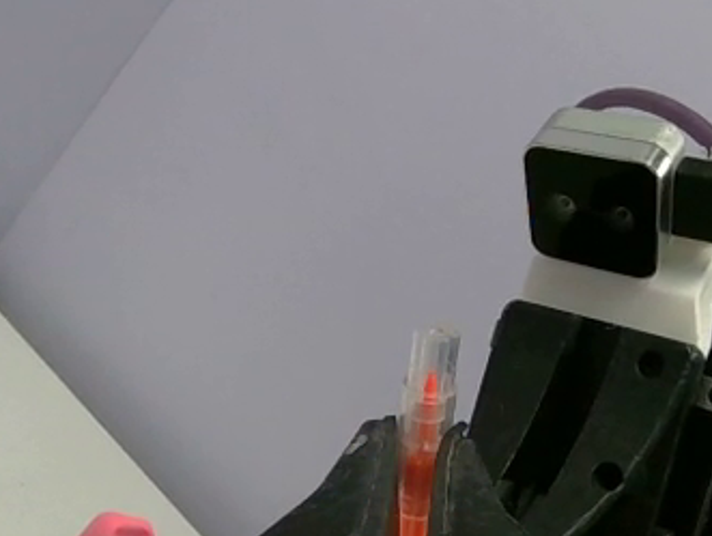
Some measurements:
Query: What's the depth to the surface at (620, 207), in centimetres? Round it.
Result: I'd say 23 centimetres.
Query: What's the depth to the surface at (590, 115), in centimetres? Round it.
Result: I'd say 25 centimetres.
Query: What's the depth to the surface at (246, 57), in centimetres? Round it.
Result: I'd say 89 centimetres.
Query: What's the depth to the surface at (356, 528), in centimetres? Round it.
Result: I'd say 10 centimetres.
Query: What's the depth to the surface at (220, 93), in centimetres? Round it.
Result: I'd say 90 centimetres.
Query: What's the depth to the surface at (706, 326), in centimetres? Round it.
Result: I'd say 24 centimetres.
